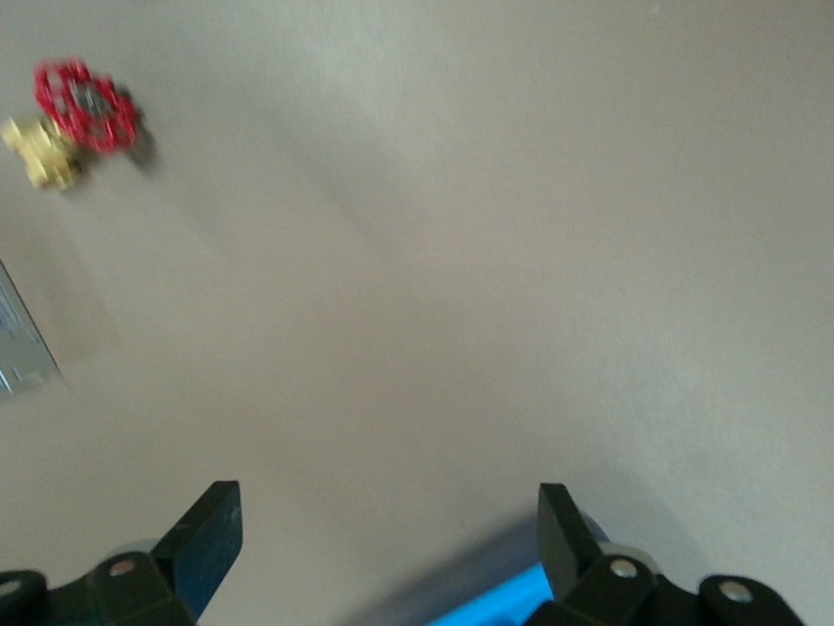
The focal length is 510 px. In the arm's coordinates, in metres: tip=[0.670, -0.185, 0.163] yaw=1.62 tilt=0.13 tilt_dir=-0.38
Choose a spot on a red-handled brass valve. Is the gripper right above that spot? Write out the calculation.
Red-handled brass valve: at (73, 118)
Where the gripper would land: (419, 361)
Error right in the picture ≈ -0.179 m
Error up in the picture ≈ 0.148 m
Picture right, in the arm's axes = (cos(yaw), sin(yaw)) = (cos(1.62), sin(1.62)) = (-0.049, 0.999)
Picture up, in the arm's axes = (-sin(yaw), cos(yaw)) = (-0.999, -0.049)
Move = error right × picture right + error up × picture up = -0.179 × (-0.049, 0.999) + 0.148 × (-0.999, -0.049) = (-0.139, -0.186) m
Target = tip + move = (0.670, -0.185) + (-0.139, -0.186) = (0.531, -0.371) m
Distance to move = √((-0.139)² + (-0.186)²) = 0.232 m
Lined up (within 0.02 m)? 0.232 ≥ 0.02, so no
